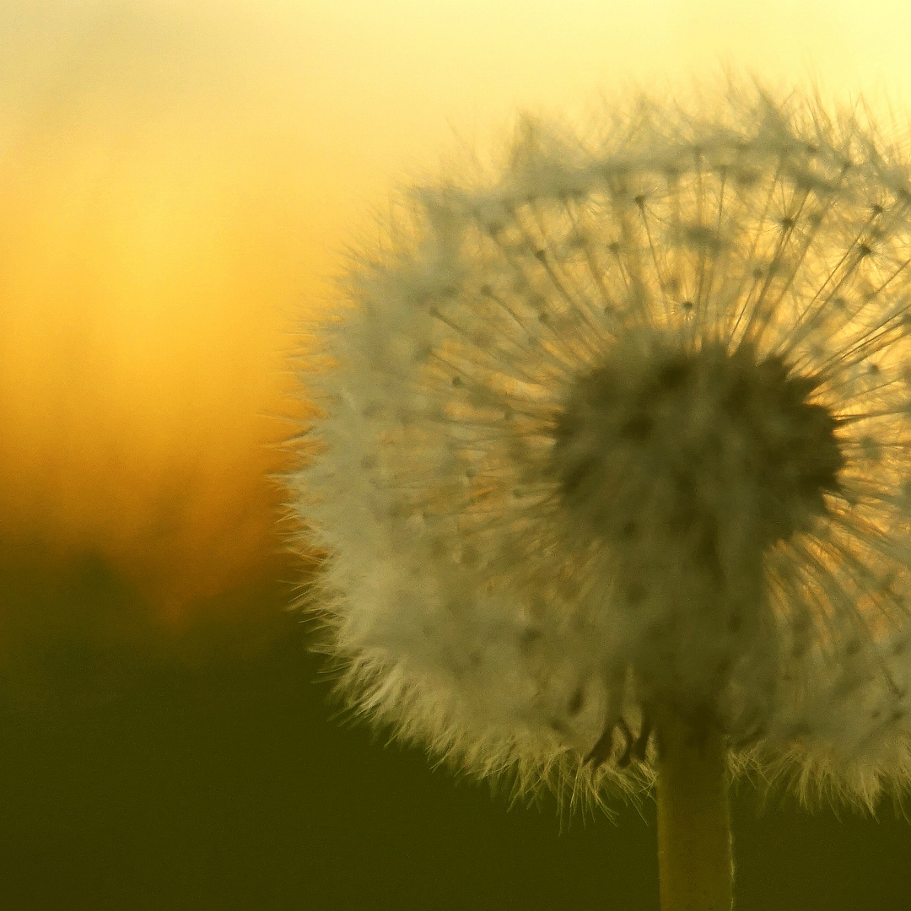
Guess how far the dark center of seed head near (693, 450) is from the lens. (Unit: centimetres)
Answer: 7.5 centimetres
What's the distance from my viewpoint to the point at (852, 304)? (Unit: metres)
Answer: 0.079 metres
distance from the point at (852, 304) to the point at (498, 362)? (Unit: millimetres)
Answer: 20 millimetres
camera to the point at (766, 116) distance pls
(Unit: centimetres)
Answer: 8.3 centimetres
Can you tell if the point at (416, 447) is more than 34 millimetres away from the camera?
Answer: Yes
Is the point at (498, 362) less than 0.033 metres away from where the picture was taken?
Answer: No
